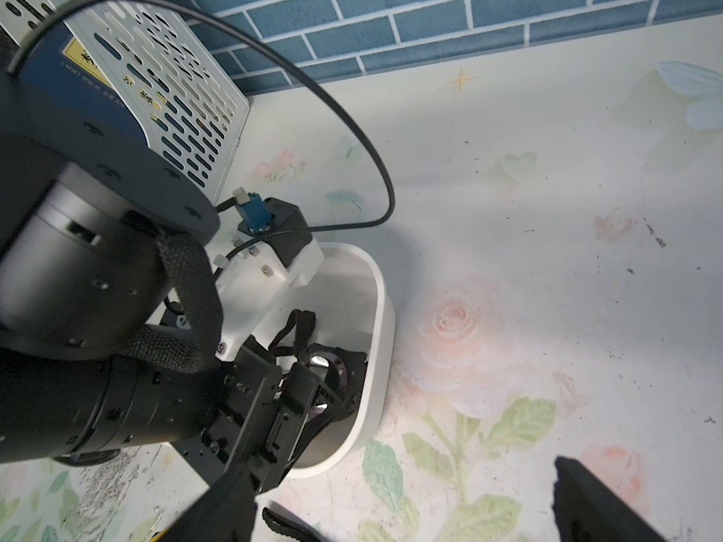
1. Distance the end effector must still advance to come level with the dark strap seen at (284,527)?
10.5 centimetres
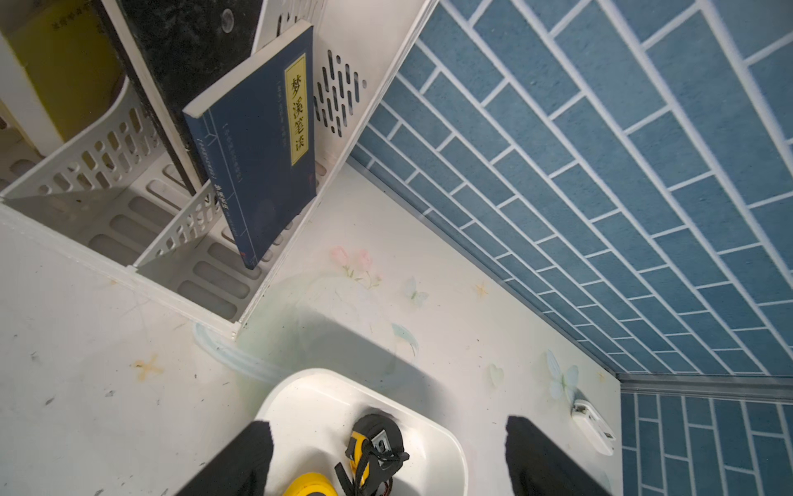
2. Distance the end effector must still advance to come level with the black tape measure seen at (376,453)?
12.4 centimetres
